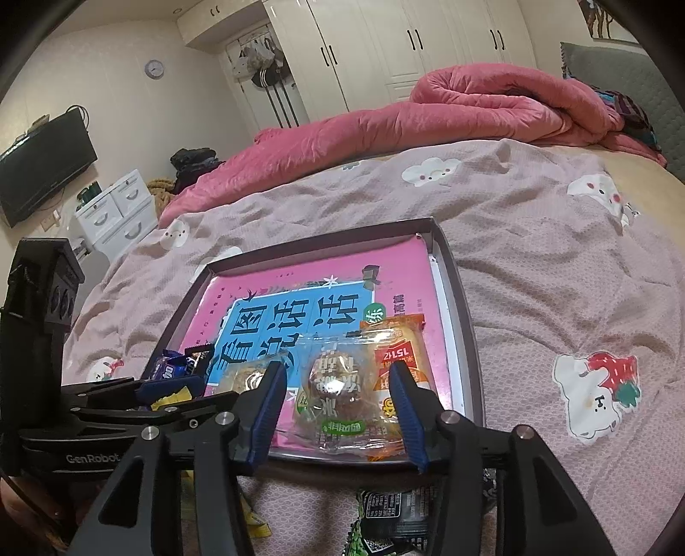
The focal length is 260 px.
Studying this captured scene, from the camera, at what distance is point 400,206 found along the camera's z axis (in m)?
0.311

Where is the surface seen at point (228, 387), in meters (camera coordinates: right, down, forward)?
(-0.082, 0.066, 0.176)

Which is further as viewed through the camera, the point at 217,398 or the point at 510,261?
the point at 510,261

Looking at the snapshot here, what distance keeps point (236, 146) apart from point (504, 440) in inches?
132.55

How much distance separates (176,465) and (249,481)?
0.117 metres

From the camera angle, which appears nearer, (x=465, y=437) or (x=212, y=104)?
(x=465, y=437)

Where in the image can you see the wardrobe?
(385, 47)

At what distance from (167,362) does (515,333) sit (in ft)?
0.954

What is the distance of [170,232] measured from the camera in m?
0.516

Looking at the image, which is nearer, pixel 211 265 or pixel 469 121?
pixel 211 265

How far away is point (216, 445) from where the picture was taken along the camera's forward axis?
62 mm

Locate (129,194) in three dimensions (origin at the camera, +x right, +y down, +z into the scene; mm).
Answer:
(-1266, -634, 1112)

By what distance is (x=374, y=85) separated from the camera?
5.847 ft

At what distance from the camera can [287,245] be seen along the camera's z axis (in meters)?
0.304

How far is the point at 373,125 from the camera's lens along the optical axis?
55.1 cm

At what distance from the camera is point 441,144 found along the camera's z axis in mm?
544

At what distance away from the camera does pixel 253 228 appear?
1.327 ft
